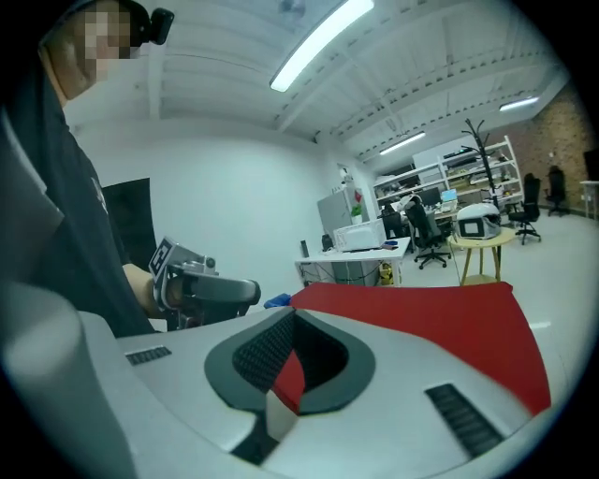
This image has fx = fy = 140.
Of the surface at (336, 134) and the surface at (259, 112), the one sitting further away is the surface at (336, 134).
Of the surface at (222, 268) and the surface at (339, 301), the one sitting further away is the surface at (222, 268).
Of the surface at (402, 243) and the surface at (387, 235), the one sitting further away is the surface at (387, 235).
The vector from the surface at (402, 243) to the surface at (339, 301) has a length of 90 centimetres.
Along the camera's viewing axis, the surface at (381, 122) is 225 centimetres out.
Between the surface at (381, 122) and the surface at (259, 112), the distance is 248 centimetres.
